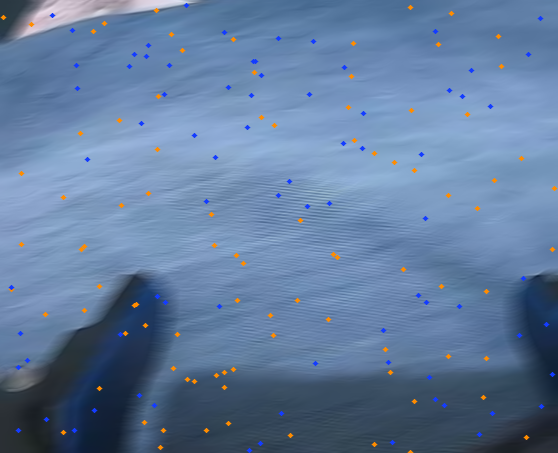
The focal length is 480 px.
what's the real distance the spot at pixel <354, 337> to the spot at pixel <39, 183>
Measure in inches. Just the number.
4.9
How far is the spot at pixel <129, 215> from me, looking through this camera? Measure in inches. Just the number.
5.8
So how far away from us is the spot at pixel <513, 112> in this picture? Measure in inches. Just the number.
6.4
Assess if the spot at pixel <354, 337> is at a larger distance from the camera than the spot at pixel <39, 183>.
no
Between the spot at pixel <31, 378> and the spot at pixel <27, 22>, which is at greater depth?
spot at pixel <27, 22>
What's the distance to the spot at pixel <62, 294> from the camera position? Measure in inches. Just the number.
5.2
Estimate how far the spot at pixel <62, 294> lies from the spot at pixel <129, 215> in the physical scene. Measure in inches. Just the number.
1.3
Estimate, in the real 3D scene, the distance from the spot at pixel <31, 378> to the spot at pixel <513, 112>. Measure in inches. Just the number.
7.0
